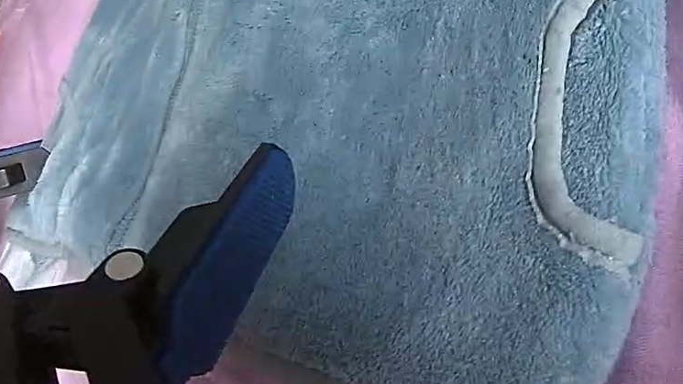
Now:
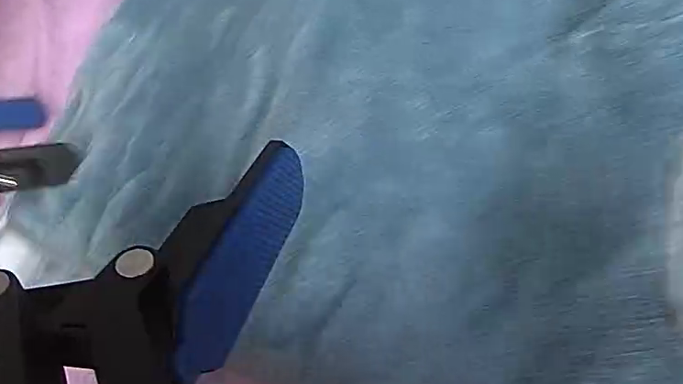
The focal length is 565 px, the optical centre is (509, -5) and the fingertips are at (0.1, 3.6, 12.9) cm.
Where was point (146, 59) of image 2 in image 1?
[109, 52]
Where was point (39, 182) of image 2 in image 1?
[20, 182]
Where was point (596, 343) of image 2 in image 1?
[469, 240]
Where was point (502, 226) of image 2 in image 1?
[390, 125]
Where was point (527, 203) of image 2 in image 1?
[413, 97]
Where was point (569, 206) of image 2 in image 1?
[448, 92]
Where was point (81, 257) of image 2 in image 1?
[52, 240]
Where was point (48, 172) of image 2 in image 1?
[26, 170]
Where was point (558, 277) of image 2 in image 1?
[435, 170]
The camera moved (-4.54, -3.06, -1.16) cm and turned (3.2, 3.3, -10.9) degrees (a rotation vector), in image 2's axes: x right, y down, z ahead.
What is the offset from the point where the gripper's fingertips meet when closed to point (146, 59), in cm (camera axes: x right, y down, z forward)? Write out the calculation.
Match in image 1: (109, 52)
Lens distortion: too large to triangulate
Depth by eye ~ 24.4 cm
Right of the camera ~ -18.5 cm
Down from the camera ~ 3.3 cm
From the fingertips = (right, down, depth) - fingertips = (-18.5, 3.3, 24.4) - (0.1, 3.6, 12.9) = (-18.6, -0.3, 11.5) cm
Between the fingers? no
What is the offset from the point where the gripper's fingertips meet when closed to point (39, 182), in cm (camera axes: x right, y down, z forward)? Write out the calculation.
Match in image 1: (20, 182)
Lens distortion: too large to triangulate
Depth by eye ~ 16.4 cm
Right of the camera ~ -19.5 cm
Down from the camera ~ 7.8 cm
From the fingertips = (right, down, depth) - fingertips = (-19.5, 7.8, 16.4) - (0.1, 3.6, 12.9) = (-19.6, 4.2, 3.5) cm
Between the fingers? no
